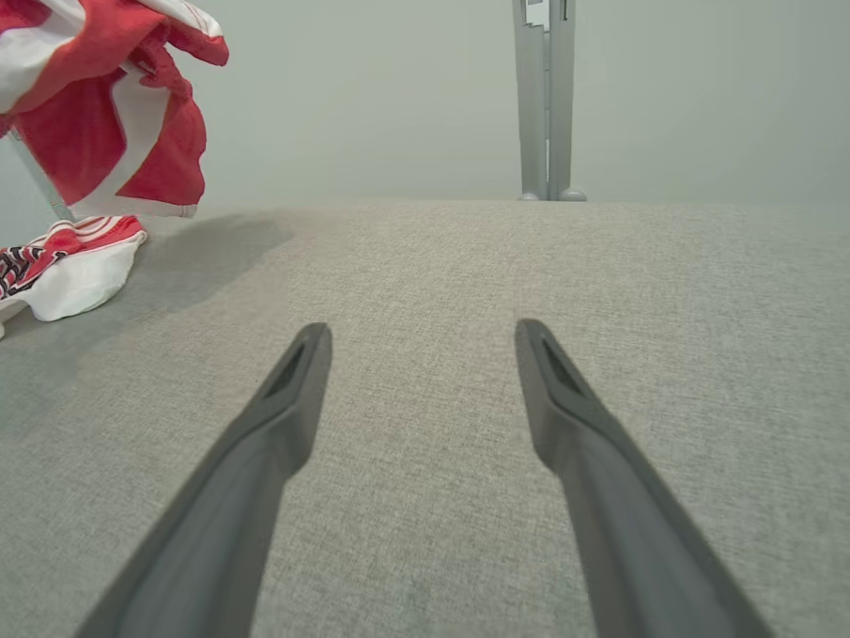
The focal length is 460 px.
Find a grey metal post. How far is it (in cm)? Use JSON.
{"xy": [546, 75], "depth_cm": 62.5}
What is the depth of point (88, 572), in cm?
18.5
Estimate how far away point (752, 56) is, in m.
0.53
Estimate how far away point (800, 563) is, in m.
0.14
